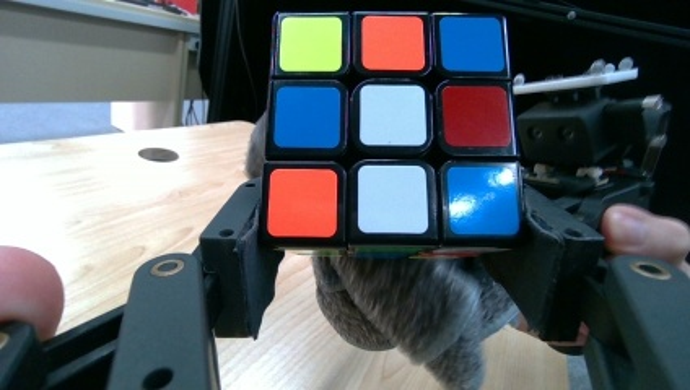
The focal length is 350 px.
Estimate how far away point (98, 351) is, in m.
0.063
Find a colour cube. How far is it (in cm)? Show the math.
Position in the image: (391, 169)
Edge pixels: (267, 131), (514, 136)
Apparent span = √((514 - 267)² + (136 - 131)²) = 247 px
True span ≈ 6.0 cm
Depth = focal length × true span / apparent span = 350 × 6.0 / 247 = 8.5 cm
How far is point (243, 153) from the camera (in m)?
0.553
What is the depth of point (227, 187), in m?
0.440
